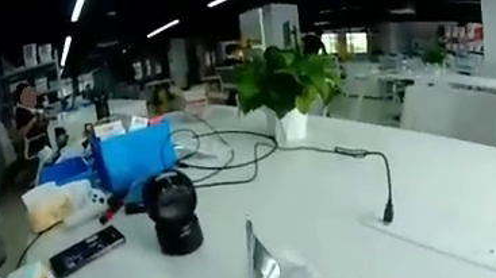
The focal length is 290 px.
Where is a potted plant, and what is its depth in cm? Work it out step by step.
Location: (283, 82)
Opposite edges: (248, 61), (311, 105)
Apparent size = sqrt((311 - 248)**2 + (105 - 61)**2) = 77 px
Actual size ~ 24.3 cm
Depth = focal length * actual size / apparent size = 290 * 24.3 / 77 = 91.5 cm
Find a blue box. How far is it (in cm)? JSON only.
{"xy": [129, 158], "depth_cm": 71.1}
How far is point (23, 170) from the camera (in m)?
2.576
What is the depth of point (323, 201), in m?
0.572
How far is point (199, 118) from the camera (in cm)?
147.3
